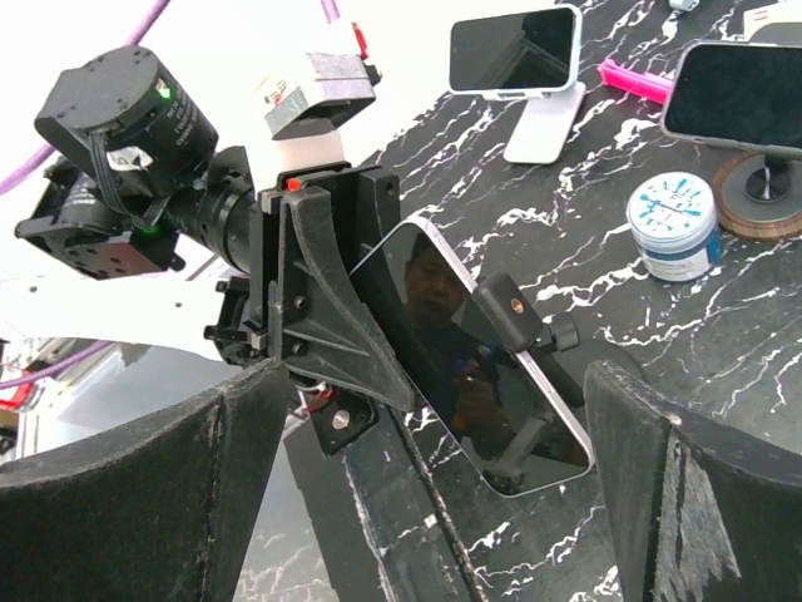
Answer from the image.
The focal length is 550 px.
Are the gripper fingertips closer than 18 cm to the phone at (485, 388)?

yes

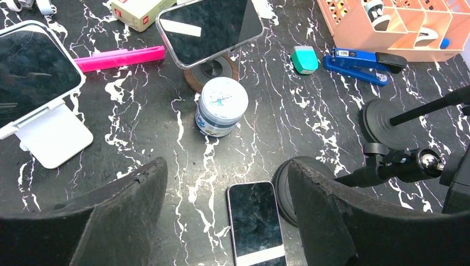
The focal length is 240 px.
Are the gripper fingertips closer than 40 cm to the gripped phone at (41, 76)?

yes

